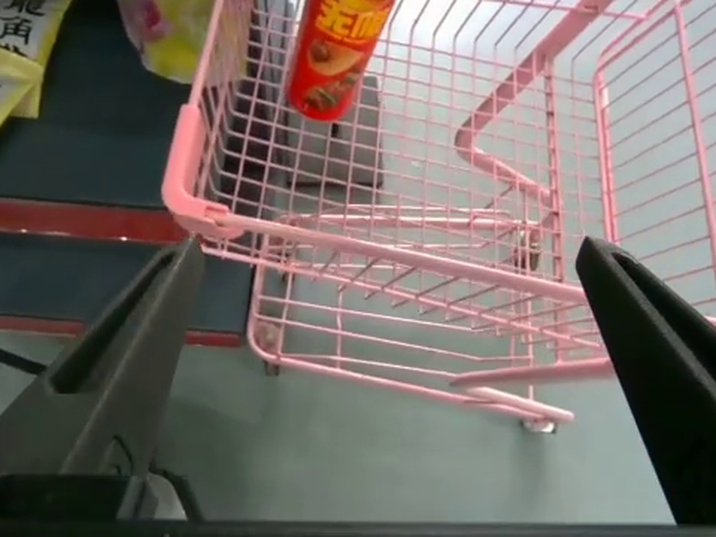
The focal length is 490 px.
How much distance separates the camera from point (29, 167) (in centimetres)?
51.7

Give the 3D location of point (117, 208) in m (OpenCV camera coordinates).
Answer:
(-0.257, -0.064, 0.517)

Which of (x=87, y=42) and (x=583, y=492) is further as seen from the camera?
(x=583, y=492)

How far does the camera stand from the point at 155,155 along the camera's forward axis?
21.22 inches

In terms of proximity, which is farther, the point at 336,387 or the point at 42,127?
the point at 336,387

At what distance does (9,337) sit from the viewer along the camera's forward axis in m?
0.941

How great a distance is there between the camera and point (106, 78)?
0.562 m

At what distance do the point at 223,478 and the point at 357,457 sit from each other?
26.1cm

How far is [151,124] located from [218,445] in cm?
64.0

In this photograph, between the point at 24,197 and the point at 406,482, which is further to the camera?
the point at 406,482

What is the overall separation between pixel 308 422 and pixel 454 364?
326 millimetres

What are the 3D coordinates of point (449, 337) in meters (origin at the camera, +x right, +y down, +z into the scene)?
(0.196, 0.150, 1.055)

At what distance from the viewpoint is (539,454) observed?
3.361 feet

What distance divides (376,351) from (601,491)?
552 mm

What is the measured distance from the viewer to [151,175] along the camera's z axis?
0.532m

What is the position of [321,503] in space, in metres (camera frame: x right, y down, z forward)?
(-0.071, 0.454, 0.941)

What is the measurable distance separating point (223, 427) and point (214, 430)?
0.69 inches

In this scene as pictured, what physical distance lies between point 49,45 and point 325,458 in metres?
0.807

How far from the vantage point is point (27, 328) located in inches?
34.46

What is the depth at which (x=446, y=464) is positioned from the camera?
39.10 inches

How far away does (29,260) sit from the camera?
2.873 ft
